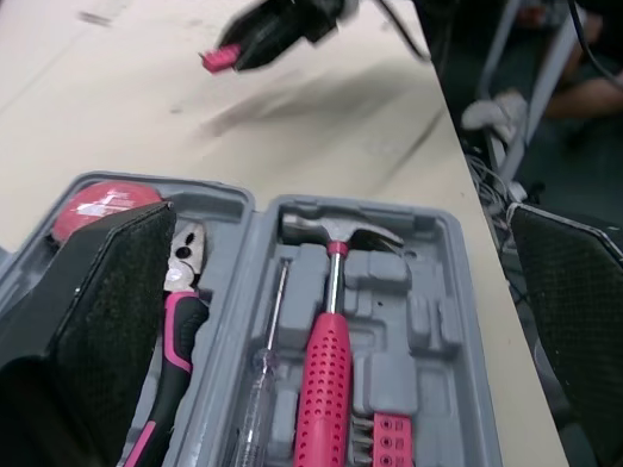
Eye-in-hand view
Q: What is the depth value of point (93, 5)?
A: 59.4 centimetres
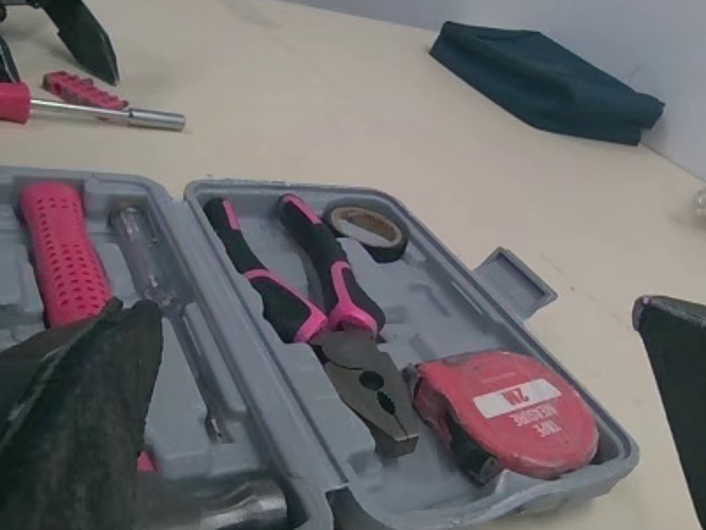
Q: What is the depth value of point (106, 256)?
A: 26.3 centimetres
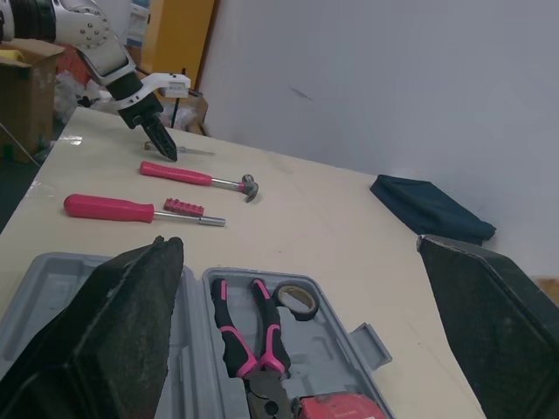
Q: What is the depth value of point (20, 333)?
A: 20.8 centimetres
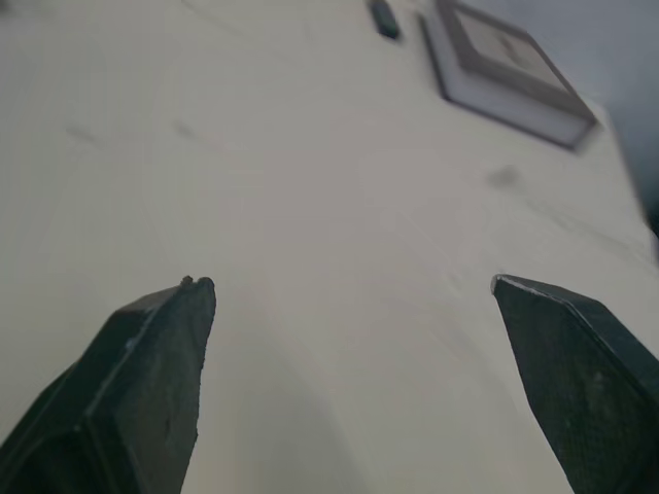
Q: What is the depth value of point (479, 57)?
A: 43.5 centimetres
